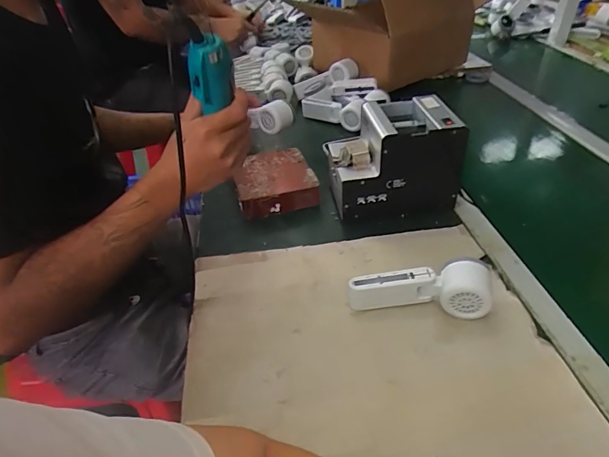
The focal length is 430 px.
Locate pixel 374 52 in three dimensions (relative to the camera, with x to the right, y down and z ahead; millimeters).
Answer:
(189, -478, 1160)

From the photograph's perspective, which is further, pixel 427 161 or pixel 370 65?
pixel 370 65

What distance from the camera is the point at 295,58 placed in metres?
1.216

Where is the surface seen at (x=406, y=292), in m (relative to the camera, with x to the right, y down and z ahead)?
(0.126, 0.079, 0.529)

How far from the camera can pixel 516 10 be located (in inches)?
57.62

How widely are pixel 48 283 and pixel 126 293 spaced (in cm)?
25.5

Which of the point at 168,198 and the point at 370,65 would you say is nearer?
the point at 168,198

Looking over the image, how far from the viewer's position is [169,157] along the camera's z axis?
490mm

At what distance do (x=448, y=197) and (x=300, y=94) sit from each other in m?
0.544

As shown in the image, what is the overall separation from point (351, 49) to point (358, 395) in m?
0.984

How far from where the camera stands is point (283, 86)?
1.035m

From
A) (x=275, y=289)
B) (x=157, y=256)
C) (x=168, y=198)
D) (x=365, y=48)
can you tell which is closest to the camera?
(x=168, y=198)

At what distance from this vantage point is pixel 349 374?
46.5 cm

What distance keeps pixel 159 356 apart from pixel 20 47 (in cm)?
47.4

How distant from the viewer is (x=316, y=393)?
0.447 metres

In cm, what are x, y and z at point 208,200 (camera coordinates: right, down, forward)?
(-16.6, -4.9, 74.4)

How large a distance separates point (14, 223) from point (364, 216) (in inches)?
20.45

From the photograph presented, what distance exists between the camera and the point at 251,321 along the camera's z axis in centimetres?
52.8

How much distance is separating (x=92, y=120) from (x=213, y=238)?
0.849ft

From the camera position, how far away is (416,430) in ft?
1.351

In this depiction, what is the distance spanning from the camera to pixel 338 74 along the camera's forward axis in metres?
1.033

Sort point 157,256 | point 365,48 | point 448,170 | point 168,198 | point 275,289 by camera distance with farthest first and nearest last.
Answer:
point 365,48 > point 157,256 > point 448,170 > point 275,289 > point 168,198

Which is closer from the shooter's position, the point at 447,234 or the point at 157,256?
the point at 447,234
